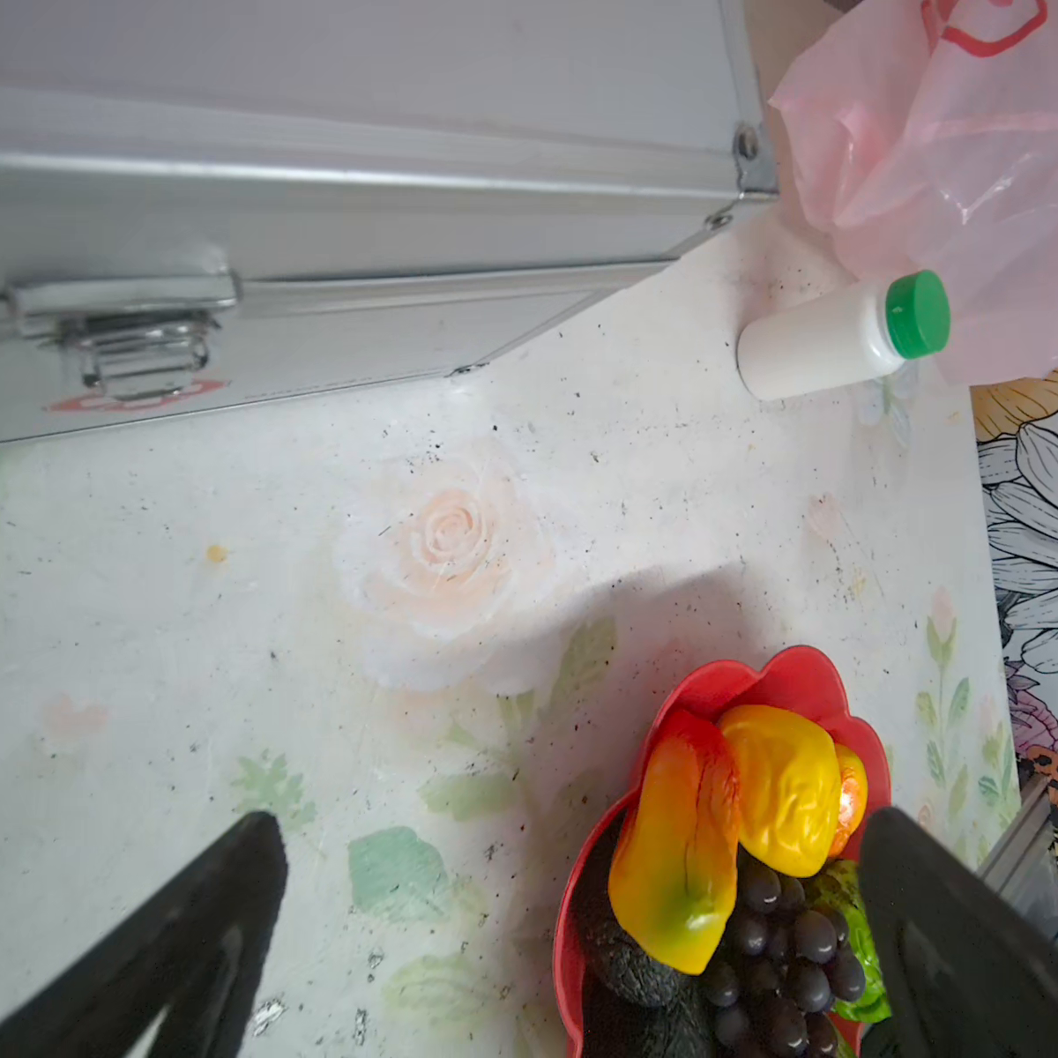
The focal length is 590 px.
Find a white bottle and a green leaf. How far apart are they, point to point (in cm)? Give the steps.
White bottle: at (858, 332), depth ~ 31.3 cm
Green leaf: at (465, 799), depth ~ 25.1 cm
Offset across the image ~ 28.1 cm
Depth offset = 31.3 - 25.1 = 6.2 cm
Distance = sqrt(offset across the image**2 + depth offset**2) = sqrt(28.1**2 + 6.2**2) = 28.8 cm
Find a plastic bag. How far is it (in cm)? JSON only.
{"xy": [1011, 152], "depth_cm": 31.0}
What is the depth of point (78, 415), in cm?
16.2
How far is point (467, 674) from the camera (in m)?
0.254
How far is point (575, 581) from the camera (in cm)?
28.9
